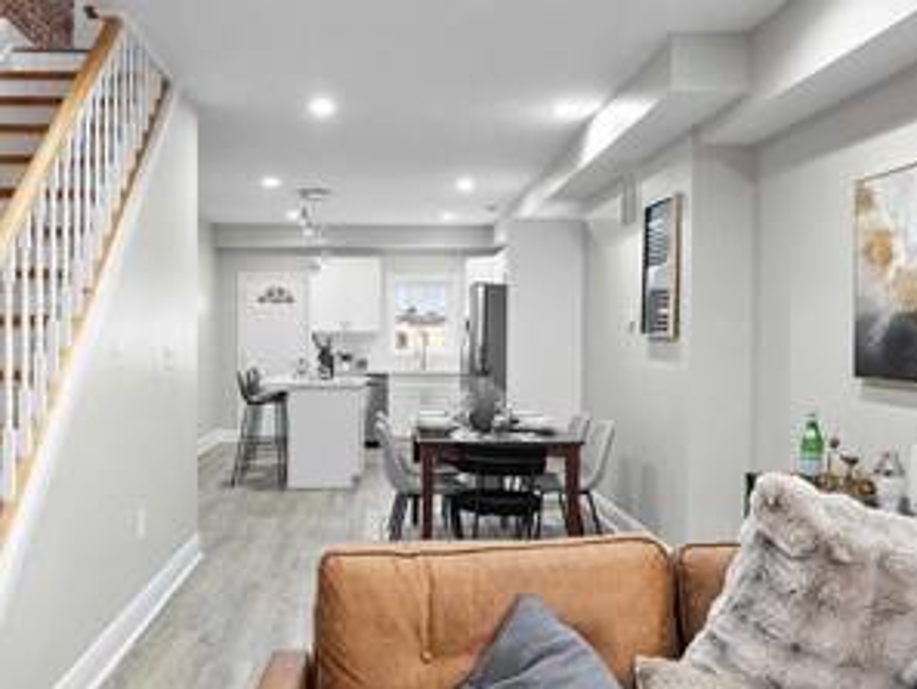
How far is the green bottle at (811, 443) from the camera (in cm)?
370.3
